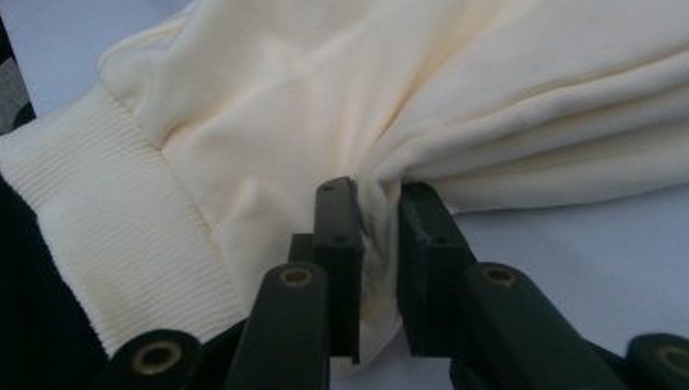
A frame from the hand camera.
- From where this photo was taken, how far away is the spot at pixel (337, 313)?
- about 7.6 cm
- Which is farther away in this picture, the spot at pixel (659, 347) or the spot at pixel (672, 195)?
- the spot at pixel (672, 195)
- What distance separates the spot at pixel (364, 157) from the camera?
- about 10.1 cm
